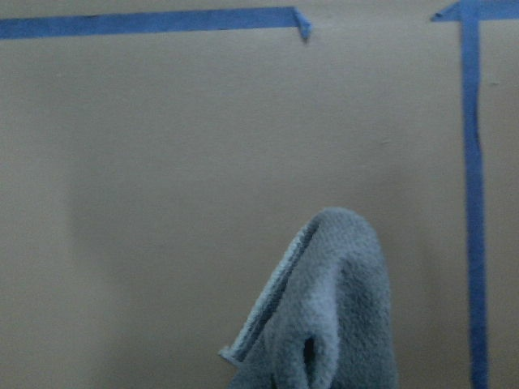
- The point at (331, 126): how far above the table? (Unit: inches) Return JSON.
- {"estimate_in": 0.0}
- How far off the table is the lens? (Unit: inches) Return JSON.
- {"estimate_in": 7.5}
